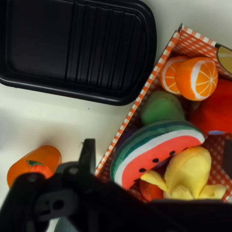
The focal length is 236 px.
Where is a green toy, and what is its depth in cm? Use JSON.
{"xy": [163, 107], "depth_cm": 32.8}
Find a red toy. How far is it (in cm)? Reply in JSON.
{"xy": [225, 107], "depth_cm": 30.4}
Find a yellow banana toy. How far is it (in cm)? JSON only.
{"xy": [190, 168], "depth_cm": 31.1}
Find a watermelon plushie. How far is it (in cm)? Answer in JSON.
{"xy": [155, 152], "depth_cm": 29.6}
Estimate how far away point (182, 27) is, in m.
0.27
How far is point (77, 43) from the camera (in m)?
0.37
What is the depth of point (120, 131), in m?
0.31
